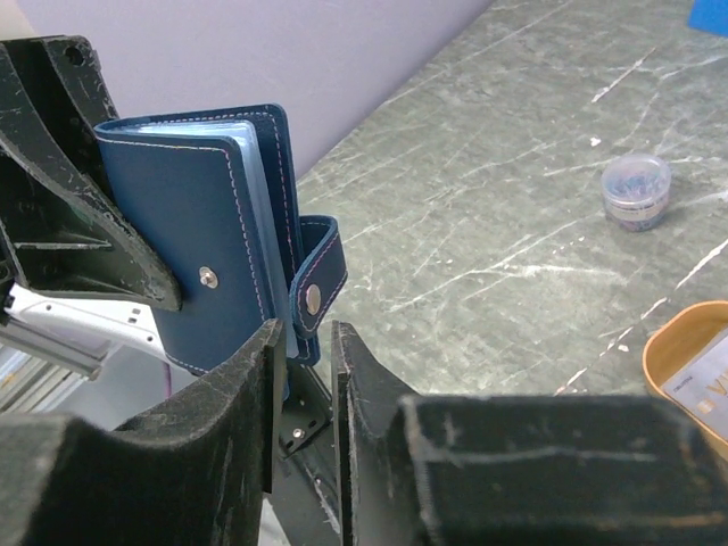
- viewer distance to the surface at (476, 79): 0.741 m
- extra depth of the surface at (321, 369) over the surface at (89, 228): 0.412 m
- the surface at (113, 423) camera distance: 0.701 m
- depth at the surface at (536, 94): 0.678 m
